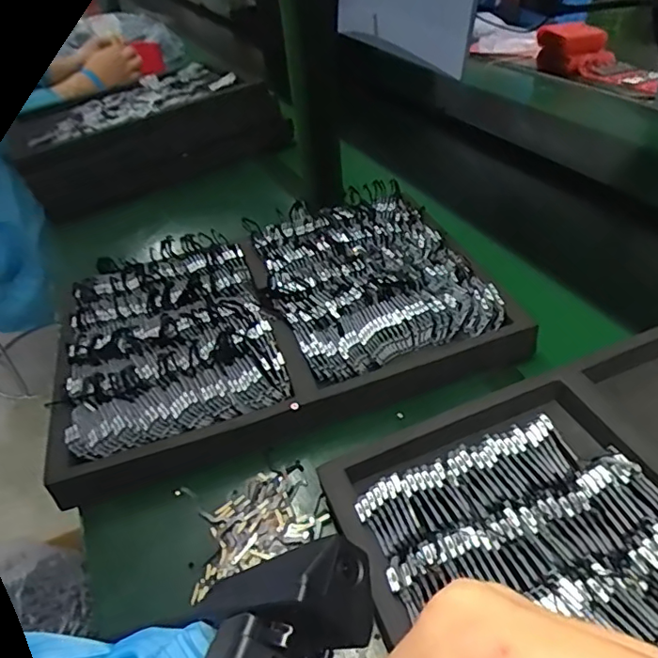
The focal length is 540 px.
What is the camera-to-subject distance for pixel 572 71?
1.157 metres

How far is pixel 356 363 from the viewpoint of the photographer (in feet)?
1.612

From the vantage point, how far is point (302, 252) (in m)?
0.599

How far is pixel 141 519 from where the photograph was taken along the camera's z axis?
42.7cm

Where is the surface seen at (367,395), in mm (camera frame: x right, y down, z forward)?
(33, 57, 467)

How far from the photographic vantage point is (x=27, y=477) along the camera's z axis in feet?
4.475

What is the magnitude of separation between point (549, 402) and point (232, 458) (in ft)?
0.883

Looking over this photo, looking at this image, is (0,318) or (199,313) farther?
(0,318)

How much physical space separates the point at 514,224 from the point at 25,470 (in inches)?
51.65

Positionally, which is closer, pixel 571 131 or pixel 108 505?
pixel 108 505

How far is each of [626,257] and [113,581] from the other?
44.13 inches

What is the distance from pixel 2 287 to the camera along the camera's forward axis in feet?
3.954

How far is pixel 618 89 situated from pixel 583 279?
1.248 feet

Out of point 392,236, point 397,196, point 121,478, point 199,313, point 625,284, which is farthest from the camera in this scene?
point 625,284

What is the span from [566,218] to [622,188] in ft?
0.364

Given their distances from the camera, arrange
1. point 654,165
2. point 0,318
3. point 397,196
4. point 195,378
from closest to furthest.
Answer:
point 195,378
point 397,196
point 654,165
point 0,318

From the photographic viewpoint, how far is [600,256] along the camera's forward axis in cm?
114.1

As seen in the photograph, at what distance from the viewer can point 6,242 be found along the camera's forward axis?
1.095 meters

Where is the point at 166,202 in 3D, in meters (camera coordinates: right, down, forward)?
(-0.256, -0.199, 0.851)

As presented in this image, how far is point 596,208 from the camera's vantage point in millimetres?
1077

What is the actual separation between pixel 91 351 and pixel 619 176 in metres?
0.993

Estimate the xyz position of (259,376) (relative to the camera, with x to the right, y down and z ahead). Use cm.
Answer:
(-6.1, 4.2, 47.5)

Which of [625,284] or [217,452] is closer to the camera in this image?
[217,452]
